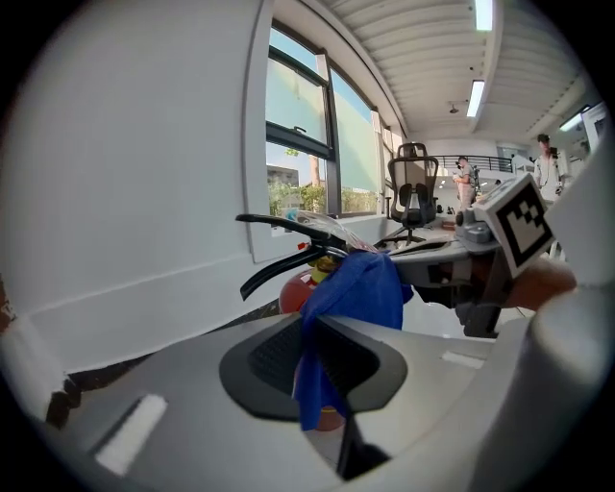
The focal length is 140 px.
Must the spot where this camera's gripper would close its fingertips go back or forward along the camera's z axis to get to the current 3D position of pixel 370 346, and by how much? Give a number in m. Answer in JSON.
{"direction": "back", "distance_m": 0.051}

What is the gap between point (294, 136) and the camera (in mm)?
949

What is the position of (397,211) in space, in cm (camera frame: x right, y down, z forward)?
(101.8, -34.4, 144.4)

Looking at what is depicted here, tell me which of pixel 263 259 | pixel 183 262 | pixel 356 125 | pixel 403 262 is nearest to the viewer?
pixel 403 262

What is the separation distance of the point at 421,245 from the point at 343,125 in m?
1.99

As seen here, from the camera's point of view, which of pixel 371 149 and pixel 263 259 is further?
pixel 371 149

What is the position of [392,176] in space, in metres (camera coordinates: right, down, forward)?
(0.936, -0.720, 1.354)

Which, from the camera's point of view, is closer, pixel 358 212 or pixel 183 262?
pixel 183 262

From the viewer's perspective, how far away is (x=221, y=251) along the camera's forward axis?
0.47m

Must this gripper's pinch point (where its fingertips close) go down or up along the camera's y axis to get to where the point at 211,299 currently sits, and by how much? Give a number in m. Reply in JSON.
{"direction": "down", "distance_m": 0.149}

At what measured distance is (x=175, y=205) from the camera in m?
0.35

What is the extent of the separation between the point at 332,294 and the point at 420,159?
1701 millimetres

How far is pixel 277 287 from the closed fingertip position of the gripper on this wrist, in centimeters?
57.8

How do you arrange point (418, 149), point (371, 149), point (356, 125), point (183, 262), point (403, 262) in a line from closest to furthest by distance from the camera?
point (403, 262) < point (183, 262) < point (418, 149) < point (356, 125) < point (371, 149)

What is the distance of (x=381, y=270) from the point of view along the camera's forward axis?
0.13 meters

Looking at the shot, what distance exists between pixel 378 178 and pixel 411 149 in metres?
1.36

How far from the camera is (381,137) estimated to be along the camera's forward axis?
2296 mm

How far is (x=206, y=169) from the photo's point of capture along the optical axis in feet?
1.30

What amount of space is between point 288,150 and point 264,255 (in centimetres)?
91.1

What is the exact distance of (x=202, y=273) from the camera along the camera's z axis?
419 millimetres

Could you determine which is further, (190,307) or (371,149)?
(371,149)

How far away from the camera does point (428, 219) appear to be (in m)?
1.24

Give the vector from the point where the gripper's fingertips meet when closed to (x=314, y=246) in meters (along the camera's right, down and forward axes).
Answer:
(0.000, -0.050, 0.029)

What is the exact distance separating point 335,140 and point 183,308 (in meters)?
1.66

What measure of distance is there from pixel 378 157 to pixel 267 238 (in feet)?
9.19

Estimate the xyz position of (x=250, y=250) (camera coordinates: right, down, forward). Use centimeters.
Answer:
(-21.8, 3.0, 54.7)

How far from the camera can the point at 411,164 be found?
1171 millimetres
